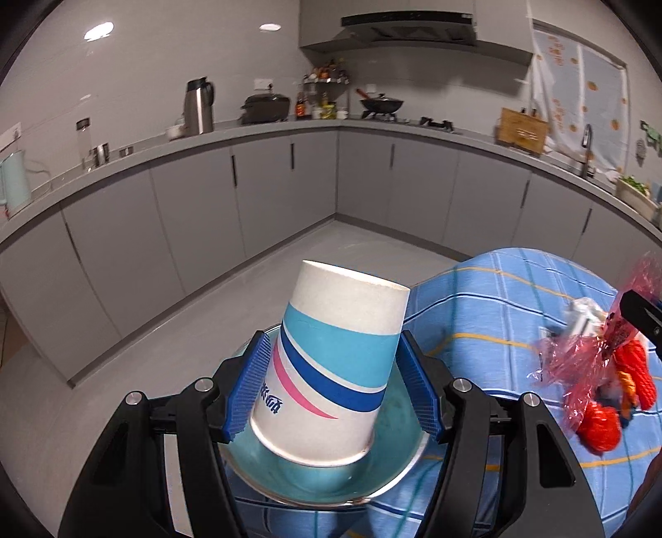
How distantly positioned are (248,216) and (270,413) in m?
1.28

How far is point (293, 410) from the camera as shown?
9.3 cm

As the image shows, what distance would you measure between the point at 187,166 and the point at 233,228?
413 mm

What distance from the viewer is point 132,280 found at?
2.690 feet

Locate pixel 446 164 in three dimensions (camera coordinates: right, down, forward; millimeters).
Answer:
(658, -618, 1264)

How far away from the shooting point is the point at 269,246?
148.5 cm

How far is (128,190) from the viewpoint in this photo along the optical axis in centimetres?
68.5

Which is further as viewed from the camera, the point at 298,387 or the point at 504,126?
the point at 504,126

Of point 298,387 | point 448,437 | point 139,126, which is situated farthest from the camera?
point 139,126

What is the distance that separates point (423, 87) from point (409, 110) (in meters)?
0.25

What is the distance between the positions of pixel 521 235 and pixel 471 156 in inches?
21.06

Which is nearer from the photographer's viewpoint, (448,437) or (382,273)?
(448,437)

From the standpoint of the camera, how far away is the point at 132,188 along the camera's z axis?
693 mm

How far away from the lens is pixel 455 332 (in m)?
0.28

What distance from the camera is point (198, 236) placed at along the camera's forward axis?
3.427ft

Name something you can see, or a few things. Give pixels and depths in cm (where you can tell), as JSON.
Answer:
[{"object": "teal round bin", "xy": [397, 459], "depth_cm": 18.4}, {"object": "upside-down paper cup", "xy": [335, 364], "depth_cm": 9.2}, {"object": "bag", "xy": [579, 373]}]

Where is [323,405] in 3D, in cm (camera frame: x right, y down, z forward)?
(-0.3, 5.2, 9.1)

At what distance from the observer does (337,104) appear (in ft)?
6.51
